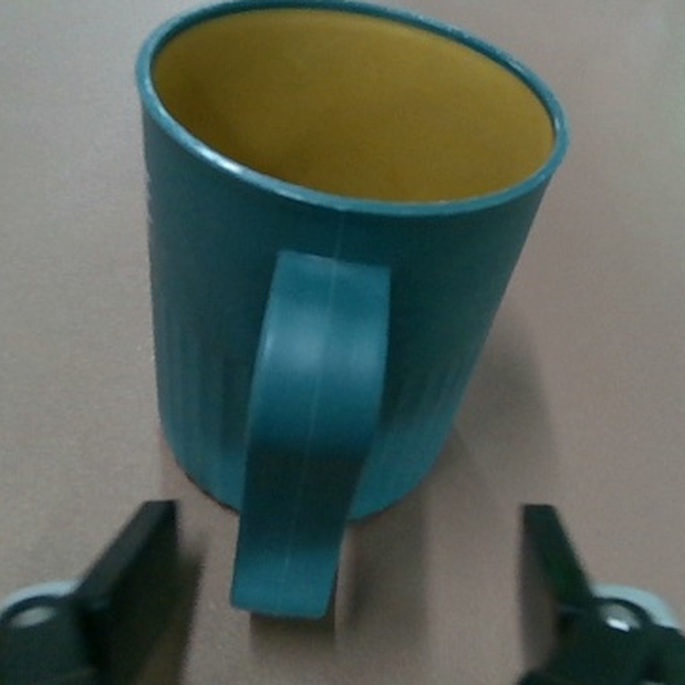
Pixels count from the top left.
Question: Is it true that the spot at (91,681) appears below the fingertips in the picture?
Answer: Yep.

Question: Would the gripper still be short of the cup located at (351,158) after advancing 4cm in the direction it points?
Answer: Nope

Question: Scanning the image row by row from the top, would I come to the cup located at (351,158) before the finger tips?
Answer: Yep.

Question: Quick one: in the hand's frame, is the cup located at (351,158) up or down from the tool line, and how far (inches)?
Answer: Up: 3in.

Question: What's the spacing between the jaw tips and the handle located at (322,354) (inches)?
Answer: About 3in.

